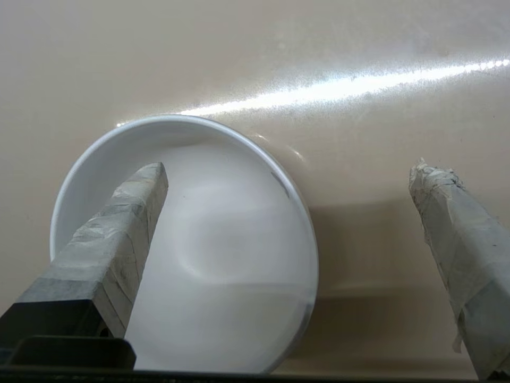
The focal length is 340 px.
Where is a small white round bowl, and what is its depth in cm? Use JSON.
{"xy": [223, 306], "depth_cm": 17.3}
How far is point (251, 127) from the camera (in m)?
0.188
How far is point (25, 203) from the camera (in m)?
0.225
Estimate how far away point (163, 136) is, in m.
0.149
